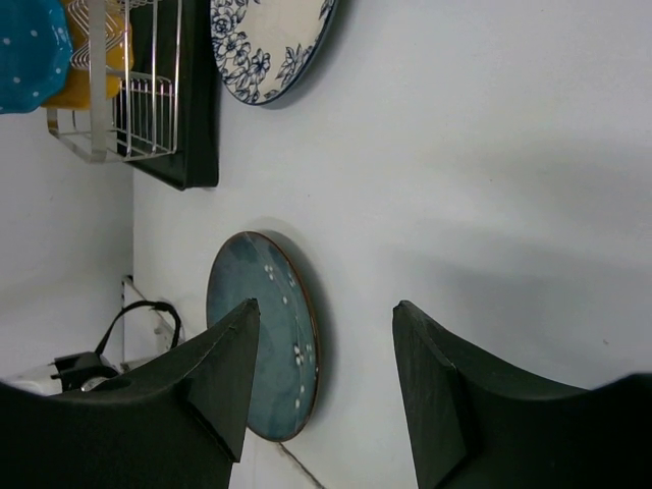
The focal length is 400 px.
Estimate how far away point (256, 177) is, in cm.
43.2
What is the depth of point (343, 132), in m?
0.328
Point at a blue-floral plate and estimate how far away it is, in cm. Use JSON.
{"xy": [266, 40], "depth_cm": 38.8}
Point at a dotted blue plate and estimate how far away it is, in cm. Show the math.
Position in the image: (252, 267)
Edge pixels: (229, 239), (303, 425)
Apparent span = sqrt((303 - 229)^2 + (425 - 239)^2) = 200 px
Physical span ≈ 20.2 cm
Distance from the camera = focal length * physical span / apparent span = 400 * 20.2 / 200 = 40.4 cm
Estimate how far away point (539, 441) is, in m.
0.052
